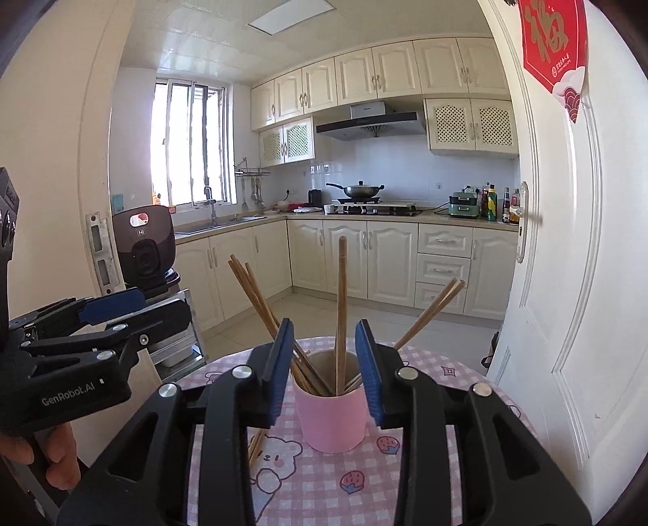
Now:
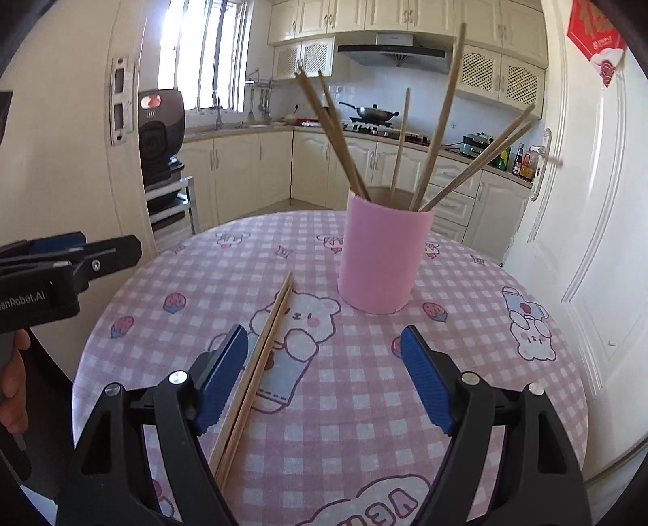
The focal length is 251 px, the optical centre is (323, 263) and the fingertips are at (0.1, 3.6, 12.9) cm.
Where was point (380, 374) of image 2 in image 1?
[327, 504]
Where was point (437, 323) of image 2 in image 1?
[387, 456]
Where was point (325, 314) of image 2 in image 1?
[289, 456]
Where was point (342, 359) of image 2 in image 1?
[298, 492]
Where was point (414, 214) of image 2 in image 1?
[342, 397]
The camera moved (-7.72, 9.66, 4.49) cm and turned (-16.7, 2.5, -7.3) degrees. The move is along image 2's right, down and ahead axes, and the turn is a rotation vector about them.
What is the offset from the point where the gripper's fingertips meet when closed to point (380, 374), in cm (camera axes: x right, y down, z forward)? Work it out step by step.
Same point in image 1: (327, 504)
Lens distortion: too large to triangulate
Depth ≈ 18.1 cm
Right of the camera ≈ 4.5 cm
Down from the camera ≈ 8.8 cm
Offset = (right, down, depth) - fingertips = (4.5, 8.8, 18.1) - (0.1, 3.6, 12.9) = (4.4, 5.2, 5.2) cm
Between the fingers? no
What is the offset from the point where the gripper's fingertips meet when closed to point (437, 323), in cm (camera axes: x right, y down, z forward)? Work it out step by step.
Same point in image 1: (387, 456)
Lens distortion: noticeable, but triangulation still works here
Without the rotation = (387, 456) rotated by (16.7, -2.5, 7.3) degrees = (350, 362)
Disparity in x = 350 - 437 = -87 px
Pixels from centre = 350 - 323 = 27 px
Depth = (focal length × move right - pixels from centre × move ahead) / disparity = (251 × (-7.72) - 27 × 4.49) / (-87) = (-1937.72 - 121.23) / (-87) = -2058.95 / (-87) = 23.7 cm
Right of the camera ≈ 11.9 cm
Down from the camera ≈ 6.2 cm
Offset = (right, down, depth) - fingertips = (11.9, 6.2, 23.7) - (0.1, 3.6, 12.9) = (11.8, 2.6, 10.8) cm
Between the fingers? no
